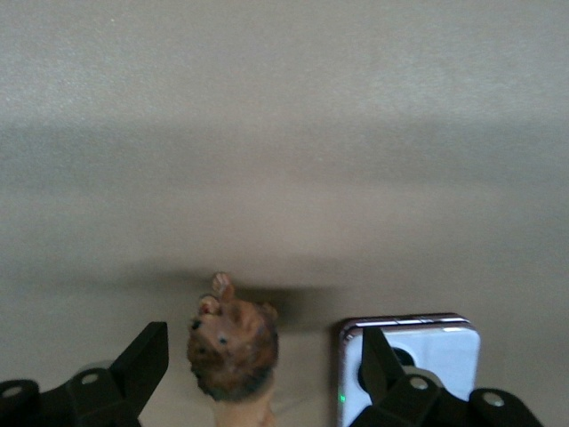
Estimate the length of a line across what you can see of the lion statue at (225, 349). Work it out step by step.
Actual span: about 4.1 cm
Edge pixels: (187, 349), (278, 349)
Span in the image = 278 - 187 = 91 px
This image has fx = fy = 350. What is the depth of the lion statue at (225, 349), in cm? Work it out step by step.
Distance from the camera = focal length * actual span / span in the image = 350 * 4.1 / 91 = 15.8 cm
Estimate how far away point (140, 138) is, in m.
0.16
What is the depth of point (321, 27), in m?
0.15
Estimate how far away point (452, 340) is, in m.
0.17
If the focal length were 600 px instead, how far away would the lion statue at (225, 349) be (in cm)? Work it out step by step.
Distance from the camera = focal length * actual span / span in the image = 600 * 4.1 / 91 = 27.0 cm
